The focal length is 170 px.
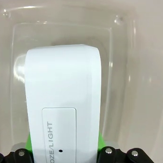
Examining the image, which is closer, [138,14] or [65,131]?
[65,131]

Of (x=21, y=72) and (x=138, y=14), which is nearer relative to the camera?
(x=138, y=14)

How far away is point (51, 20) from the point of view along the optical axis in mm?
183

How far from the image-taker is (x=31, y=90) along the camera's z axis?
3.59 inches

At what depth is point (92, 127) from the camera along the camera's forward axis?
3.92 inches

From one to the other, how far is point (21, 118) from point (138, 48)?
0.165m

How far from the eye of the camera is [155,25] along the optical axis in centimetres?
14.6

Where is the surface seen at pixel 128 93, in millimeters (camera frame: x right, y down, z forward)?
(57, 15, 203)

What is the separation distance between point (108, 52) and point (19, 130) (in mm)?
148

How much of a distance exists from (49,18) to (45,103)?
0.123 metres

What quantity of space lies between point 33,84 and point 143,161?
0.263 feet

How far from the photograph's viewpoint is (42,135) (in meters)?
0.098

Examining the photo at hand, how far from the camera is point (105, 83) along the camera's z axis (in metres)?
0.202

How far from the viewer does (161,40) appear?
14.2 centimetres

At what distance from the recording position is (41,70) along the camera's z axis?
8.9cm

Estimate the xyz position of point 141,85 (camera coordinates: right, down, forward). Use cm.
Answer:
(6.9, 0.4, 19.0)

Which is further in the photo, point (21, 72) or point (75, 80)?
point (21, 72)
